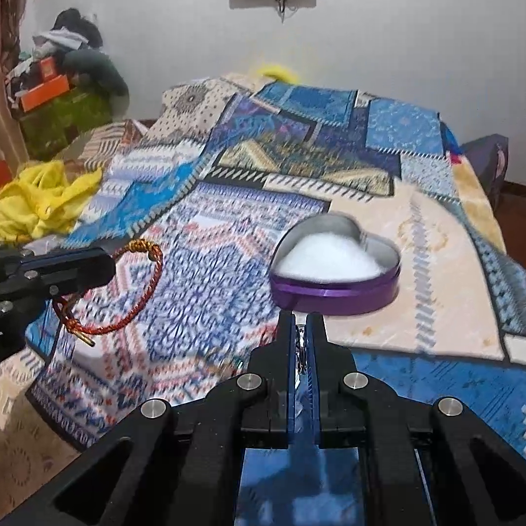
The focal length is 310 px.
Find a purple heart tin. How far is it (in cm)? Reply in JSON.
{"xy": [346, 297], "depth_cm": 20.7}
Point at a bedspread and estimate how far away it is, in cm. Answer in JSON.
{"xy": [239, 159], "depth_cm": 39.9}
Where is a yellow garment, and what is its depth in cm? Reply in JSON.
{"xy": [39, 204], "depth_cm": 48.3}
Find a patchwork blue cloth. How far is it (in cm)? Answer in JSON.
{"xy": [395, 126], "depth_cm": 67.9}
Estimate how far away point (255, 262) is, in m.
0.275
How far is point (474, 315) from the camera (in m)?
0.202
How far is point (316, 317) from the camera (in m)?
0.114
